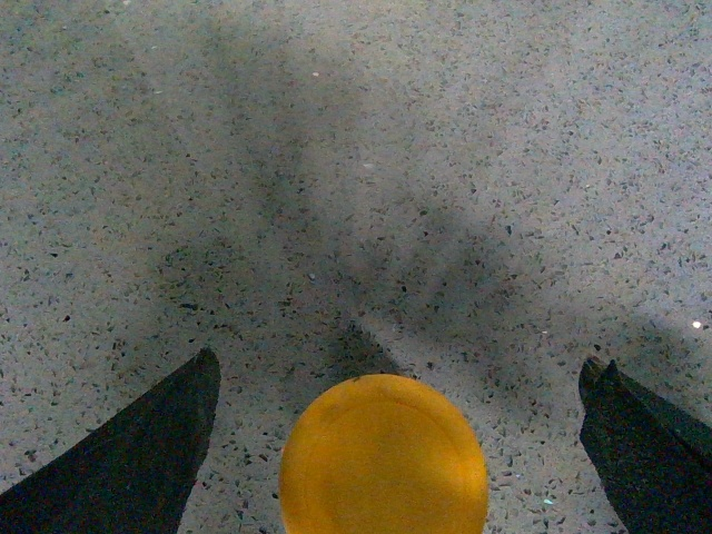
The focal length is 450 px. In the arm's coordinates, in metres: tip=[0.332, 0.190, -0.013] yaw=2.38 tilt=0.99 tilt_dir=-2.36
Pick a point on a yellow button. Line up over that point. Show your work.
Yellow button: pixel (384, 457)
Going straight down, the gripper lands at: (371, 406)
Error right in the image ~ -0.005 m (as if seen from straight overhead; perspective puts the point's pixel right of the landing spot)
Error up in the image ~ -0.020 m
Image right, in the arm's axes = (cos(yaw), sin(yaw)) = (cos(2.38), sin(2.38)) = (-0.724, 0.690)
Image up, in the arm's axes = (-sin(yaw), cos(yaw)) = (-0.690, -0.724)
Move = error right * image right + error up * image up = -0.005 * (-0.724, 0.690) + (-0.020) * (-0.690, -0.724) = (0.017, 0.011) m
Goal = tip + move = (0.332, 0.190) + (0.017, 0.011) = (0.349, 0.201) m
Distance to move = sqrt(0.017**2 + 0.011**2) = 0.02025 m
Lined up already (within 0.02 m)? 0.02025 >= 0.02, so no
